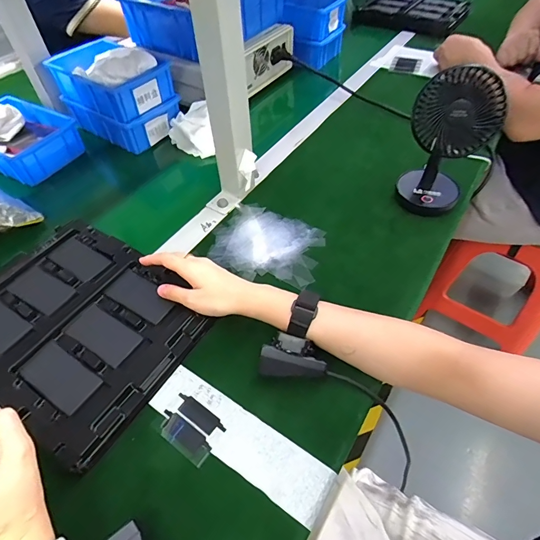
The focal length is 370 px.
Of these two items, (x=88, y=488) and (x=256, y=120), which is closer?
(x=88, y=488)

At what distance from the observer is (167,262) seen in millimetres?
430

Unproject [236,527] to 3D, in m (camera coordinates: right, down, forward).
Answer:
(-0.029, 0.224, 0.318)

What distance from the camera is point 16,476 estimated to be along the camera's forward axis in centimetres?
26.2

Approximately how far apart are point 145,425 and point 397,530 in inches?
14.48

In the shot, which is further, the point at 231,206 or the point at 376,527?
the point at 231,206

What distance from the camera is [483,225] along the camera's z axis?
103.4 centimetres

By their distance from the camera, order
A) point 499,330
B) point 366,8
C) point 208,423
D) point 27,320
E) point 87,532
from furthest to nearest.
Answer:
point 366,8, point 499,330, point 27,320, point 208,423, point 87,532

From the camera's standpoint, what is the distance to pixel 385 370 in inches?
14.90

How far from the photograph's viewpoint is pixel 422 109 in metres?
0.528

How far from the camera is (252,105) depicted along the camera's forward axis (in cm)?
95.9

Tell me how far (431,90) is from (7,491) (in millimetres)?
605

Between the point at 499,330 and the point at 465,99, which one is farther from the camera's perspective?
the point at 499,330

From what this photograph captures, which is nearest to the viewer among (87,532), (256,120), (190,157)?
(87,532)

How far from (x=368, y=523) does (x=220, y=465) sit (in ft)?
0.761

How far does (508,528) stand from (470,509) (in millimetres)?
99

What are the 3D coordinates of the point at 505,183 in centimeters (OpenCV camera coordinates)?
(60.6, -22.3, 93.9)

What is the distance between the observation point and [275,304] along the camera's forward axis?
1.306 feet

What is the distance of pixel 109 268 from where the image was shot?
0.477 metres

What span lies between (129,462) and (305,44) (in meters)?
0.924

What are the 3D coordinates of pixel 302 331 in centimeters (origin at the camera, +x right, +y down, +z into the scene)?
(3.5, 6.5, 38.4)

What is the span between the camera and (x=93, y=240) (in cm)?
51.4

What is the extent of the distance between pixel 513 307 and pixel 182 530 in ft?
6.021
